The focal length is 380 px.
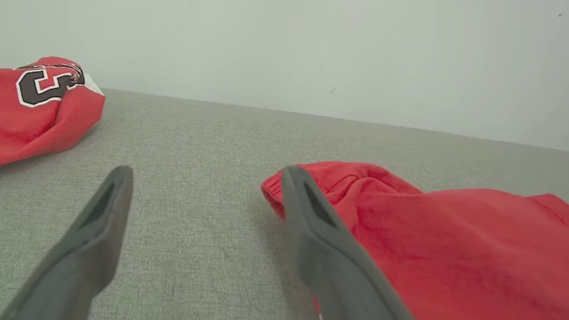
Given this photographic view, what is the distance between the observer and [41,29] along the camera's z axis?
1.612 feet

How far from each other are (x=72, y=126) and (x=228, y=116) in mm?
183

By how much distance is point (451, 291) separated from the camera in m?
0.243

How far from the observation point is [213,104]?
18.04 inches

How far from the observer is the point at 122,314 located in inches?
7.74

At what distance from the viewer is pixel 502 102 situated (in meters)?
0.774

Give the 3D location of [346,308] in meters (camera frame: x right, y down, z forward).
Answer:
(0.010, 0.026, 0.071)

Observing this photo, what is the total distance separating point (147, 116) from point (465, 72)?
0.576 m

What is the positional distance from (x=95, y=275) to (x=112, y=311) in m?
0.148

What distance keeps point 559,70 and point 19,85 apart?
0.873 meters

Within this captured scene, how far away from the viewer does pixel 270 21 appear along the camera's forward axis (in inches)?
22.94

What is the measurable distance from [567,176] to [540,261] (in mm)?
336

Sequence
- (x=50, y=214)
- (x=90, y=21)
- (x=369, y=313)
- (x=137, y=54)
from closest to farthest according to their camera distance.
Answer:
(x=369, y=313)
(x=50, y=214)
(x=90, y=21)
(x=137, y=54)

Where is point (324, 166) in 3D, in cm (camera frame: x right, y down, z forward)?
(2.7, 0.5, 27.4)

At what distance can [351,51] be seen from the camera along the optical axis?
0.646 metres

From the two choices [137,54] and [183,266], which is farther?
[137,54]

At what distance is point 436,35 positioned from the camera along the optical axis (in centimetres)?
67.2

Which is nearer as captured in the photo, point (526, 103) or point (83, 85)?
point (83, 85)

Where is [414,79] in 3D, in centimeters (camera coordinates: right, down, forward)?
(22.1, -14.0, 70.3)

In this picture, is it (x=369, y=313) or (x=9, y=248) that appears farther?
(x=9, y=248)

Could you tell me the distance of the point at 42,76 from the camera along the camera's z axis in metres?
0.293

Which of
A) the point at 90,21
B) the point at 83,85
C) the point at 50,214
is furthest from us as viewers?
the point at 90,21

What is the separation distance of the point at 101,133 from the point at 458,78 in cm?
62.6
